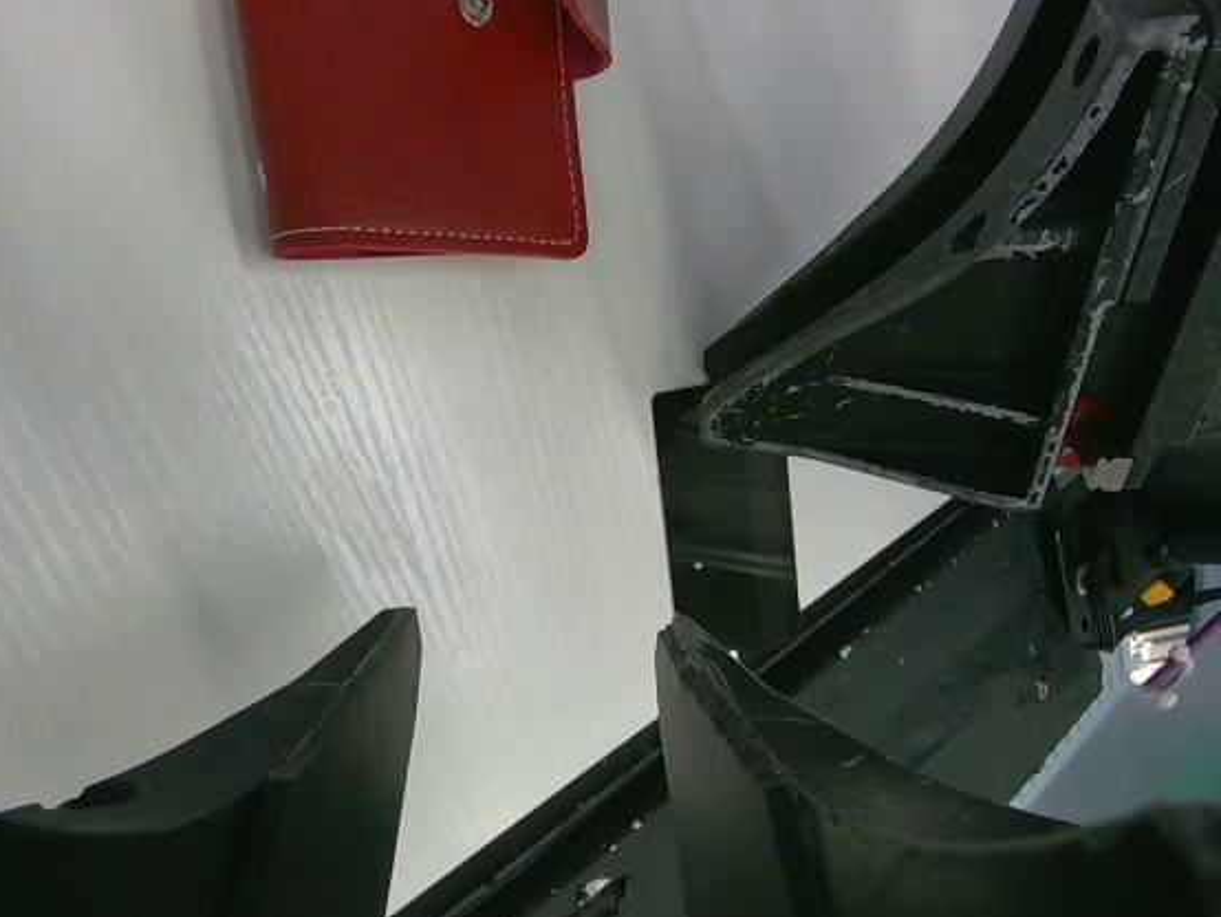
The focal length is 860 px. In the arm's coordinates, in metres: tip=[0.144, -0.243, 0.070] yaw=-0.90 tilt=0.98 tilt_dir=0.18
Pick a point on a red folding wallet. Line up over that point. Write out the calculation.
Red folding wallet: pixel (415, 117)
Spot straight below the gripper: (388, 603)
Error right in the image ≈ -0.002 m
Error up in the image ≈ 0.102 m
Image right, in the arm's axes = (cos(yaw), sin(yaw)) = (cos(-0.90), sin(-0.90)) = (0.622, -0.783)
Image up, in the arm's axes = (-sin(yaw), cos(yaw)) = (0.783, 0.622)
Move = error right * image right + error up * image up = -0.002 * (0.622, -0.783) + 0.102 * (0.783, 0.622) = (0.079, 0.065) m
Target = tip + move = (0.144, -0.243) + (0.079, 0.065) = (0.223, -0.178) m
Distance to move = sqrt(0.079^2 + 0.065^2) = 0.102 m
Lined up before moving (within 0.02 m)? 0.102 >= 0.02, so no
